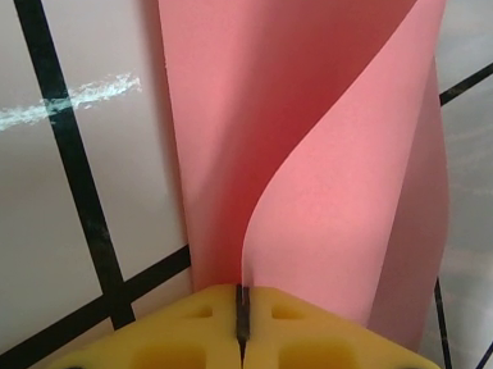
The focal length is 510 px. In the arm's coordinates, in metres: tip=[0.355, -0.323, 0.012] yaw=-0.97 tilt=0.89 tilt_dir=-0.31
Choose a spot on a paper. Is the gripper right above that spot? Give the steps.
Paper: at (315, 110)
Spot straight below the gripper: (225, 305)
Gap right in the picture ≈ 0.012 m
Gap up in the picture ≈ 0.038 m
Picture right, in the arm's axes = (cos(yaw), sin(yaw)) = (cos(-0.97), sin(-0.97)) = (0.565, -0.825)
Picture up, in the arm's axes = (-sin(yaw), cos(yaw)) = (0.825, 0.565)
Move = gap right × picture right + gap up × picture up = 0.012 × (0.565, -0.825) + 0.038 × (0.825, 0.565) = (0.038, 0.012) m
Goal = tip + move = (0.355, -0.323) + (0.038, 0.012) = (0.393, -0.311) m
Length of the move = √(0.038² + 0.012²) = 0.040 m
Lined up (within 0.02 m)? 0.040 ≥ 0.02, so no
